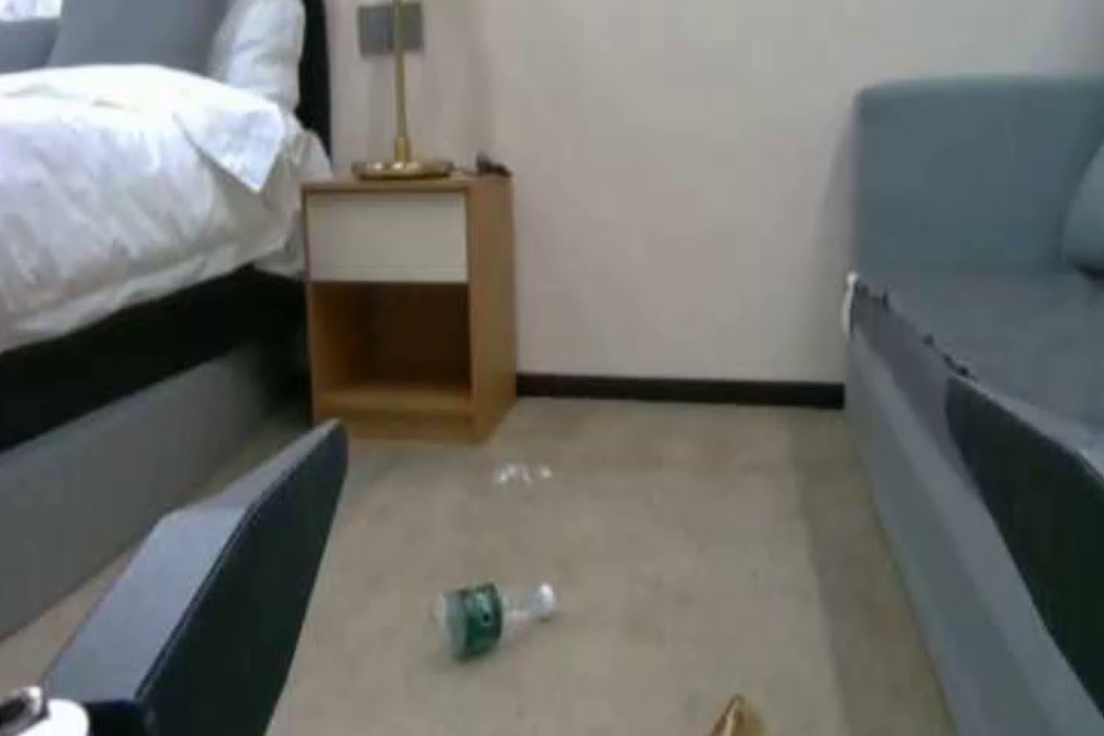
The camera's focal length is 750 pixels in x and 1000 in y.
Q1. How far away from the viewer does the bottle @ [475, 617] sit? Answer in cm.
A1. 96.1 centimeters.

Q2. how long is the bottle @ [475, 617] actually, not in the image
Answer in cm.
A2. 16.6 centimeters.

